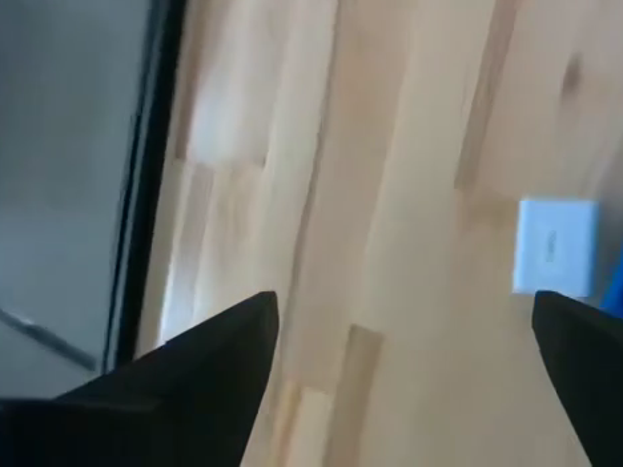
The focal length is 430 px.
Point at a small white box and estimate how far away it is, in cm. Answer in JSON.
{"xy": [557, 248], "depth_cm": 20.7}
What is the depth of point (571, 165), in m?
0.225
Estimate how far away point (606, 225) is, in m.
0.218
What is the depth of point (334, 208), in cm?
28.2
